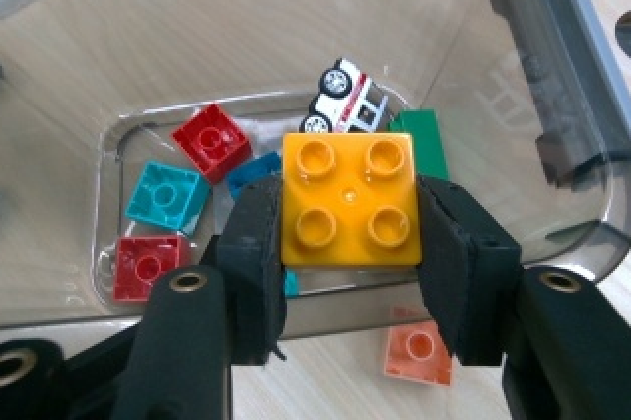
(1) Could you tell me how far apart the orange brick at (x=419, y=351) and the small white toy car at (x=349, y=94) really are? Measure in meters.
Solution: 0.132 m
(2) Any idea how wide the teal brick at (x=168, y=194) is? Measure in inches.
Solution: 1.5 in
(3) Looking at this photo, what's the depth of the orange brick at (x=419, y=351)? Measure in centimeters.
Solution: 20.4 cm
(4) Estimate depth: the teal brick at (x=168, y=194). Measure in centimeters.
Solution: 23.2 cm
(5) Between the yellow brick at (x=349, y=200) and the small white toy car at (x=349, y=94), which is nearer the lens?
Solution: the yellow brick
